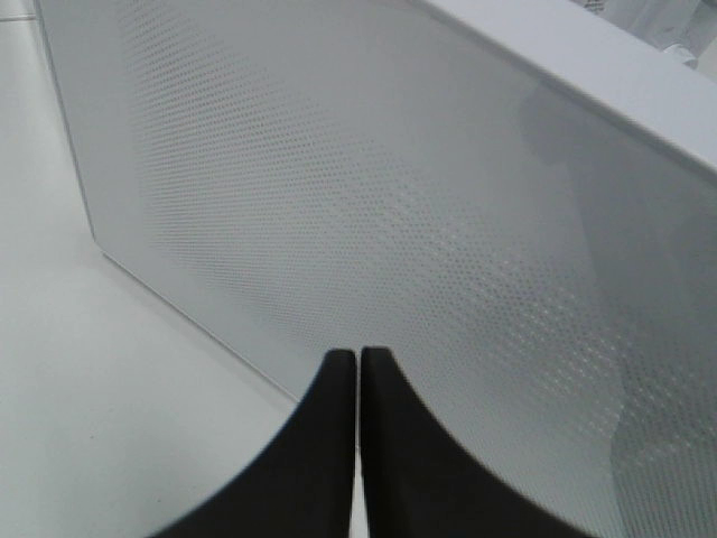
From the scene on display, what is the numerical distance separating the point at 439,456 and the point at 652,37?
40.6 cm

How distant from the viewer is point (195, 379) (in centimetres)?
32.4

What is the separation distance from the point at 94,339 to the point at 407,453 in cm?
29.6

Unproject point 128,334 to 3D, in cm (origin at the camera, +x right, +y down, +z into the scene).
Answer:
(-13.6, 5.3, 33.1)

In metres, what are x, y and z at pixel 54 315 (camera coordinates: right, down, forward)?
(-0.177, 0.042, 0.327)

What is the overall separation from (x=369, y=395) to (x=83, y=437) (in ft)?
0.836

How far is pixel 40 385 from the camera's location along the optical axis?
303 millimetres

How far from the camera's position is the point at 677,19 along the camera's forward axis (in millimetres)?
386

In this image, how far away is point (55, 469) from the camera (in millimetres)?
281

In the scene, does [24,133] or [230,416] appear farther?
[24,133]

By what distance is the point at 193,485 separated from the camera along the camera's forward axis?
0.955 ft

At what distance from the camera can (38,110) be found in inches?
16.32

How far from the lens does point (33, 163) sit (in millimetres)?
387

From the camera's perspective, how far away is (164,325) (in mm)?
339

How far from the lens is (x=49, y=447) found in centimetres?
28.7

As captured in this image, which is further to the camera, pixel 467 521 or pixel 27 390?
pixel 27 390

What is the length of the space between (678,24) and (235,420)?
397 mm

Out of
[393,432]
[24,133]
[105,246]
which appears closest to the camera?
[393,432]

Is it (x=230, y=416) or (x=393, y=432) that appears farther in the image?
(x=230, y=416)

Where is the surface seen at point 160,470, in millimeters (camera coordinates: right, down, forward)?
(-102, 118, 292)

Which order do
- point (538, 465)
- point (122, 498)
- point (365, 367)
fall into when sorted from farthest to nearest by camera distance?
point (122, 498) → point (538, 465) → point (365, 367)

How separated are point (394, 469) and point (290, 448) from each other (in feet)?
0.051

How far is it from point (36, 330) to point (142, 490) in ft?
0.369
